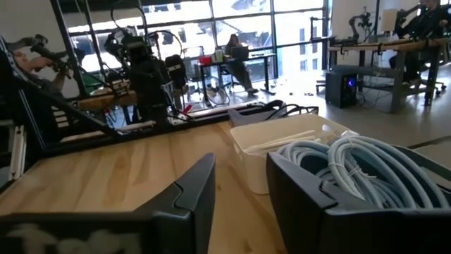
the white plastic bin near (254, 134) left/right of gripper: Right.
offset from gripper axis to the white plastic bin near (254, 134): Right: 2 inches, down: 5 inches.
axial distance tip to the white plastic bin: 14 inches.
